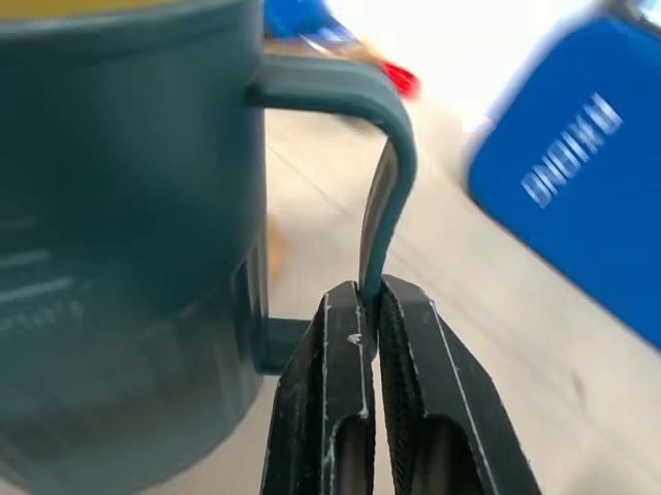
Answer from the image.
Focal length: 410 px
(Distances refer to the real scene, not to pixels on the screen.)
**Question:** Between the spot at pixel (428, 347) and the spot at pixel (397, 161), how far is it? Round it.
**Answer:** 3 cm

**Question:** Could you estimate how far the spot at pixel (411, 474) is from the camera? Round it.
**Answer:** 6 cm

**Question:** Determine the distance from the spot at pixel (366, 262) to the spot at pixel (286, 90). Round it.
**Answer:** 4 cm

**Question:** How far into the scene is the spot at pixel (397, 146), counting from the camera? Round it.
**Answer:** 7 cm

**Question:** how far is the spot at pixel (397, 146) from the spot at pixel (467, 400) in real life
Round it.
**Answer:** 4 cm

